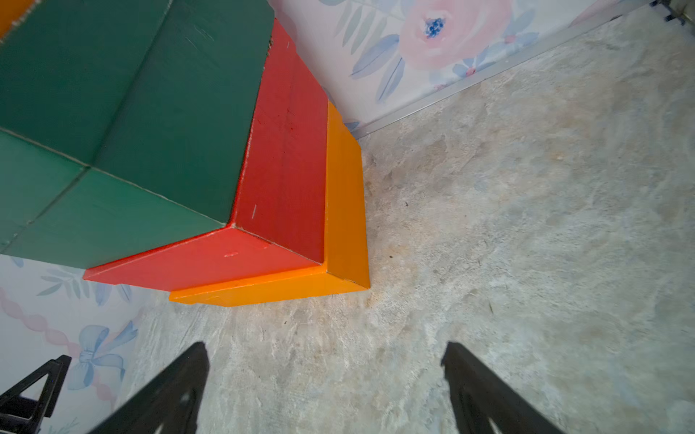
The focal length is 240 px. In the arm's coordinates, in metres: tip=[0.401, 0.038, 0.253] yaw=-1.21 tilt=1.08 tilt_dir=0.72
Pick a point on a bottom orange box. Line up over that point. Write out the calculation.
Bottom orange box: pixel (341, 275)
Where the gripper would land: (449, 362)
Offset right in the image ≈ -0.086 m
Offset up in the image ≈ 0.083 m
Image right, in the arm's axes = (cos(yaw), sin(yaw)) = (cos(-1.21), sin(-1.21)) = (0.353, -0.936)
Image up, in the arm's axes = (-sin(yaw), cos(yaw)) = (0.936, 0.353)
Move = offset right * image right + offset up * image up = -0.086 * (0.353, -0.936) + 0.083 * (0.936, 0.353) = (0.047, 0.110) m
New position = tip + move = (0.401, 0.038) + (0.047, 0.110) = (0.448, 0.148) m
Length of the move = sqrt(0.047^2 + 0.110^2) = 0.120 m
Lined up to begin with (within 0.02 m)? 0.120 >= 0.02, so no
